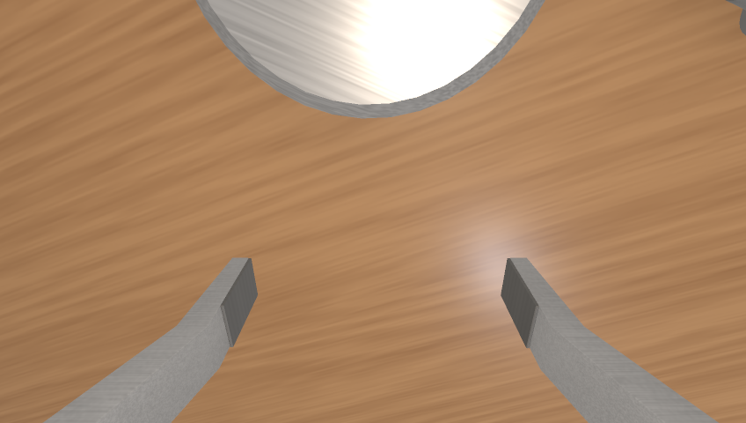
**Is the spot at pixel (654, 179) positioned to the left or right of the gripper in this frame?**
right

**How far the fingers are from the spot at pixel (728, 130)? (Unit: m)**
~0.128 meters

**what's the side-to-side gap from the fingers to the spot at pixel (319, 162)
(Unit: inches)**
left 0.8 inches

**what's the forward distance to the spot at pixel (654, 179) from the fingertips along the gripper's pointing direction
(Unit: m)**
~0.044 meters

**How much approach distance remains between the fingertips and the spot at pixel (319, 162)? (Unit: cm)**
~4.7 centimeters

